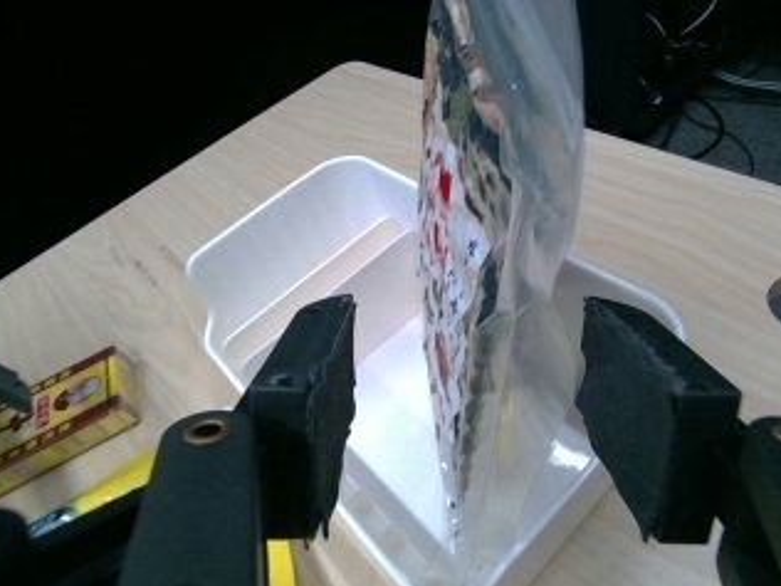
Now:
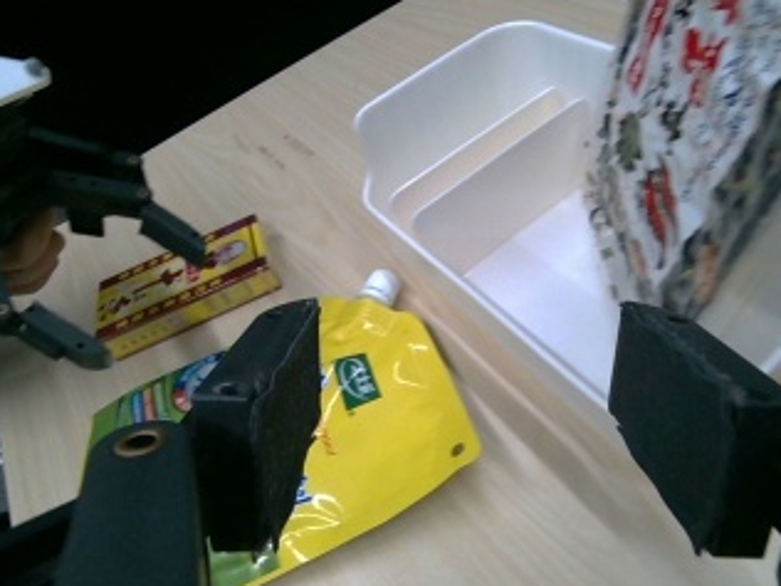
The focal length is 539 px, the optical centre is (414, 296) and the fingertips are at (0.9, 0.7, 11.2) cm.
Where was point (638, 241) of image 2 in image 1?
[440, 394]
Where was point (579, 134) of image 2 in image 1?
[413, 262]
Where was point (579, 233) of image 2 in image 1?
[420, 358]
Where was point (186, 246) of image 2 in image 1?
[11, 396]
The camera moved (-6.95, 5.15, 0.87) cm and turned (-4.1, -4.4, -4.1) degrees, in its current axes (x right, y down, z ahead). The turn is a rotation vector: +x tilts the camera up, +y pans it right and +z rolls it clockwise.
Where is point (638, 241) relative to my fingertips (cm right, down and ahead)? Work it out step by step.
Match in image 1: (440, 394)
Lens distortion: small
Corrected for the turn = (440, 394) rotated by (4.1, 4.4, 4.1) degrees = (476, 358)
Disparity in x = 476 − 638 = -162 px
Pixels from centre = 476 − 414 = 62 px
Depth = (focal length × move right − pixels from centre × move ahead) ÷ disparity = (539 × (-6.95) − 62 × 0.87) ÷ (-162) = (-3746.05 − 53.94) ÷ (-162) = -3799.99 ÷ (-162) = 23.5 cm
Right of the camera = (x − centre x) × depth ÷ focal length = (638 − 414) × 23.5 ÷ 539 = 9.8 cm
Down from the camera = (y − centre y) × depth ÷ focal length = (241 − 296) × 23.5 ÷ 539 = -2.4 cm
From the fingertips = (right, down, depth) − fingertips = (9.8, -2.4, 23.5) − (0.9, 0.7, 11.2) = (8.9, -3.1, 12.3) cm
Between the fingers? no
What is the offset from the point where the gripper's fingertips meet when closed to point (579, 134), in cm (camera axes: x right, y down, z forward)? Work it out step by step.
Match in image 1: (413, 262)
Lens distortion: small
Corrected for the turn = (413, 262) rotated by (4.1, 4.4, 4.1) degrees = (458, 224)
Disparity in x = 458 − 579 = -121 px
Pixels from centre = 458 − 414 = 44 px
Depth = (focal length × move right − pixels from centre × move ahead) ÷ disparity = (539 × (-6.95) − 44 × 0.87) ÷ (-121) = (-3746.05 − 38.28) ÷ (-121) = -3784.33 ÷ (-121) = 31.3 cm
Right of the camera = (x − centre x) × depth ÷ focal length = (579 − 414) × 31.3 ÷ 539 = 9.6 cm
Down from the camera = (y − centre y) × depth ÷ focal length = (134 − 296) × 31.3 ÷ 539 = -9.4 cm
From the fingertips = (right, down, depth) − fingertips = (9.6, -9.4, 31.3) − (0.9, 0.7, 11.2) = (8.7, -10.1, 20.1) cm
Between the fingers? no
